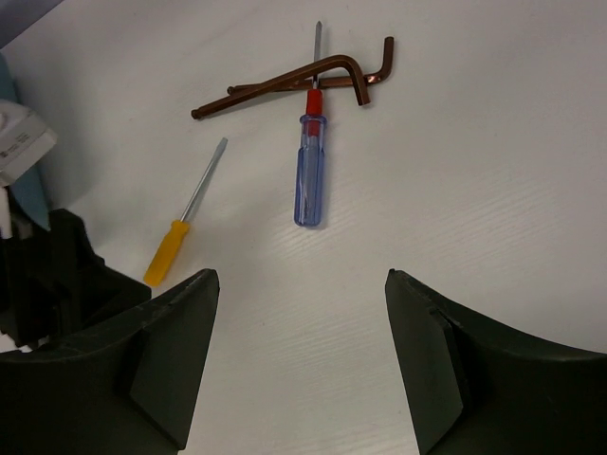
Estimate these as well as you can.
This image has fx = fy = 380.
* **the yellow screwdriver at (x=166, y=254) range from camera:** 36cm
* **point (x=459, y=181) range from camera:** 29cm
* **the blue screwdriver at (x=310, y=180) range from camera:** 31cm
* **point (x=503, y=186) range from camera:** 28cm
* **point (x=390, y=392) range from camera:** 28cm
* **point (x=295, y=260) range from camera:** 33cm
